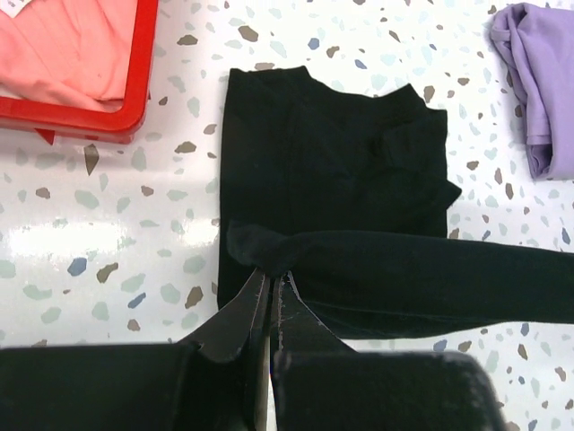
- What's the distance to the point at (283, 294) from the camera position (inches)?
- Roughly 4.3 inches from the viewpoint.
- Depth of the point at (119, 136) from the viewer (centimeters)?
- Estimated at 23.6 centimeters.
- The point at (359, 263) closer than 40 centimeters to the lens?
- Yes
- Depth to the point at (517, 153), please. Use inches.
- 17.3 inches from the camera.
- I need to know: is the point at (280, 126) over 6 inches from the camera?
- Yes
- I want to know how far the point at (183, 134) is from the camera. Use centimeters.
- It's 31.9 centimeters away.
